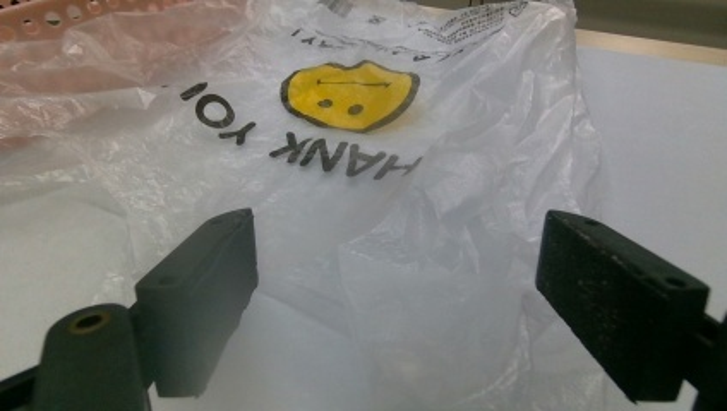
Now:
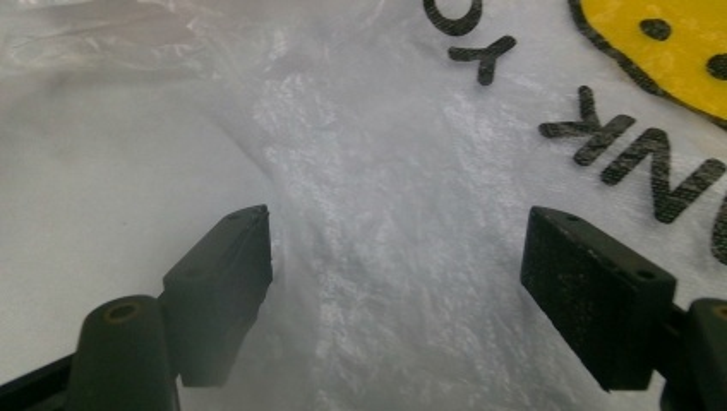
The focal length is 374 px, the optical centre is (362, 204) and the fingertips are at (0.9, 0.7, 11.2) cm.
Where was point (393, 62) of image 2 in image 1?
[185, 145]
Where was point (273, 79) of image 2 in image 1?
[114, 162]
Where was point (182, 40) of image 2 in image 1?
[58, 167]
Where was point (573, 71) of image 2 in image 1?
[285, 128]
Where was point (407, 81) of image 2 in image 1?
[195, 151]
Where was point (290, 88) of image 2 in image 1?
[125, 165]
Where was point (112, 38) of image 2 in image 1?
[9, 177]
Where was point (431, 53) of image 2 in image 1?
[207, 138]
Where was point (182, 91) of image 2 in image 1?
[60, 194]
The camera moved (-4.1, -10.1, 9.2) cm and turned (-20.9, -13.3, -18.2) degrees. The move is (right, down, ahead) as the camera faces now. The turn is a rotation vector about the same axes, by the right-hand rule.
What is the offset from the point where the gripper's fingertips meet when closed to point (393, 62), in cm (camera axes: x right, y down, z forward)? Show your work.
Same point in image 1: (185, 145)
Lens distortion: small
Without the rotation = (185, 145) rotated by (20.9, 13.3, 18.2) degrees = (314, -44)
Disparity in y = -44 - 62 = -106 px
Pixels from centre = -44 - 204 = -248 px
Depth = (focal length * move down - pixels from centre * move ahead) / disparity = (374 * (-10.1) - (-248) * 9.2) / (-106) = (-3777.4 - (-2281.6)) / (-106) = -1495.8 / (-106) = 14.1 cm
Right of the camera = (x - centre x) * depth / focal length = (393 - 362) * 14.1 / 374 = 1.2 cm
Down from the camera = (y - centre y) * depth / focal length = (62 - 204) * 14.1 / 374 = -5.4 cm
Offset = (right, down, depth) - fingertips = (1.2, -5.4, 14.1) - (0.9, 0.7, 11.2) = (0.3, -6.1, 2.9) cm
Would closing now pinch that exact spot? no
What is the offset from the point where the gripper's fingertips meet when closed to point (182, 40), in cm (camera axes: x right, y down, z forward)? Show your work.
Same point in image 1: (58, 167)
Lens distortion: small
Without the rotation = (58, 167) rotated by (20.9, 13.3, 18.2) degrees = (195, -49)
Disparity in y = -49 - 40 = -89 px
Pixels from centre = -49 - 204 = -253 px
Depth = (focal length * move down - pixels from centre * move ahead) / disparity = (374 * (-10.1) - (-253) * 9.2) / (-89) = (-3777.4 - (-2327.6)) / (-89) = -1449.8 / (-89) = 16.3 cm
Right of the camera ≈ -7.9 cm
Down from the camera ≈ -7.3 cm
Offset = (right, down, depth) - fingertips = (-7.9, -7.3, 16.3) - (0.9, 0.7, 11.2) = (-8.8, -8.0, 5.1) cm
Would closing now pinch that exact spot? no
